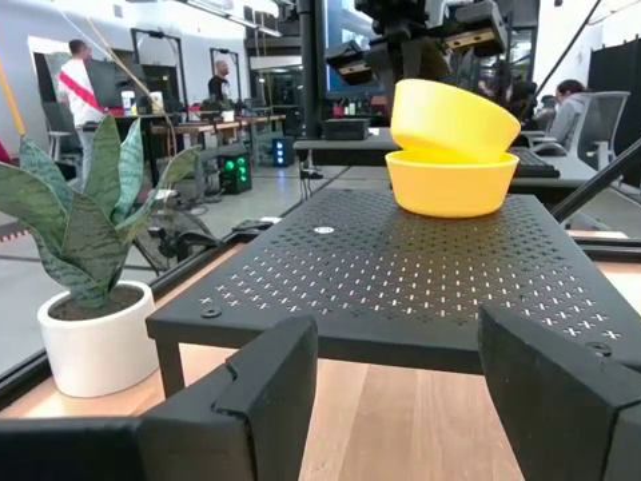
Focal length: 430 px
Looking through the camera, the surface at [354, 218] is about 14.8 in away.
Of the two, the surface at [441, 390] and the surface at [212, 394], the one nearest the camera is the surface at [212, 394].
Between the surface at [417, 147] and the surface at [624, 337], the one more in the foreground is the surface at [624, 337].
